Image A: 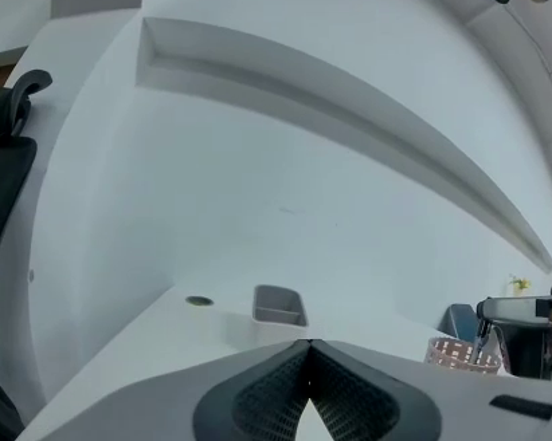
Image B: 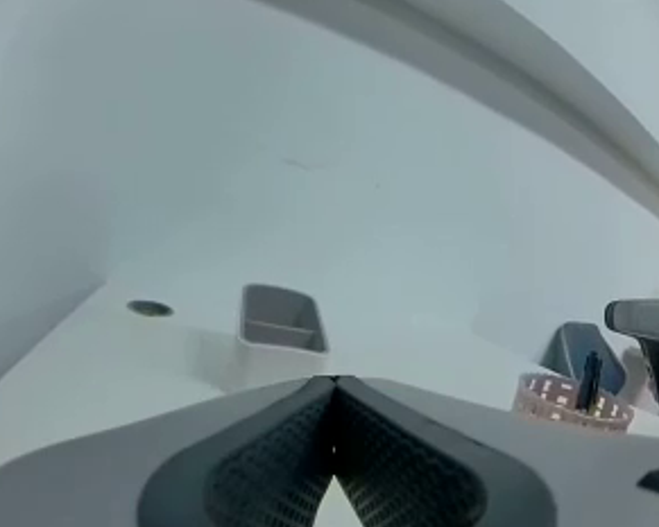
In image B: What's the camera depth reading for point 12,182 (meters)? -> Approximately 0.447 meters.
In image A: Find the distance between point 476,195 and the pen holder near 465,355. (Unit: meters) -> They're about 1.248 meters apart.
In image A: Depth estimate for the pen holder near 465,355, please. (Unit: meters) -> Its depth is about 0.149 meters.
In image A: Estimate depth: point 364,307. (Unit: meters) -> That's 0.663 meters.
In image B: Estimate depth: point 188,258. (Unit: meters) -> The camera is 0.581 meters from point 188,258.
